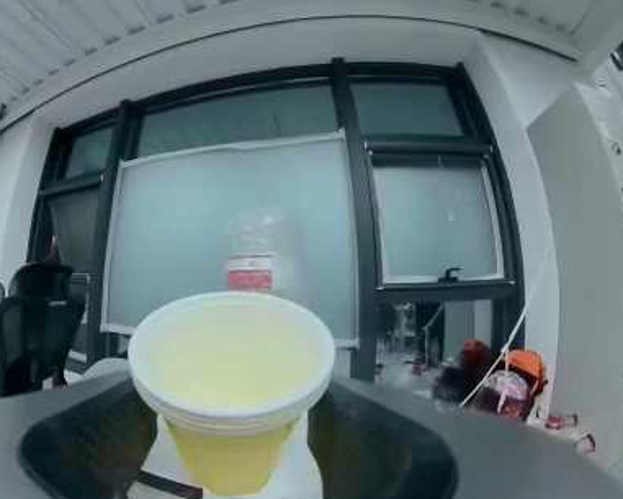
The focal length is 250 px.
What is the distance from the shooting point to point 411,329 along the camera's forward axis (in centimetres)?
169.6

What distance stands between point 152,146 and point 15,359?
1692 millimetres

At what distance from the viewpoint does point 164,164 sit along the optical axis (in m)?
1.44

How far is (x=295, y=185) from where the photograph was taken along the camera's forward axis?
4.777 feet

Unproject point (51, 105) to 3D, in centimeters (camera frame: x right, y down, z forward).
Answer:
(-208.1, -130.7, 114.9)

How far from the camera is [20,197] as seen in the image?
1090mm

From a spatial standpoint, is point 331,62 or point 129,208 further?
point 331,62

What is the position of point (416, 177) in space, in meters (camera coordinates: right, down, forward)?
(0.636, -0.420, 1.486)

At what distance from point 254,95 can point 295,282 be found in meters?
1.58

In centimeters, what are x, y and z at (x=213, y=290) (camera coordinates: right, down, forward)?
(-55.9, 24.2, 133.7)

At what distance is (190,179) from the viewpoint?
4.683 ft

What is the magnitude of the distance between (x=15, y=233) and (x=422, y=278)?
9.756 ft

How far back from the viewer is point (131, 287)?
129.8 cm

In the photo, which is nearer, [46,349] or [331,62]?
[46,349]

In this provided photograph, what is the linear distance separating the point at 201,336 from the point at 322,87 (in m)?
2.01

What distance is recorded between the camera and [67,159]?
4.914ft

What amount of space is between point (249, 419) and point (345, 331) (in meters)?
1.36

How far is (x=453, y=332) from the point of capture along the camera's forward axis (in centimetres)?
170.3

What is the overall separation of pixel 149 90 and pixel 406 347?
2.68 meters

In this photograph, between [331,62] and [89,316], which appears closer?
[89,316]

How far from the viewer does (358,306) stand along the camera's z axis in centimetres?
130.0
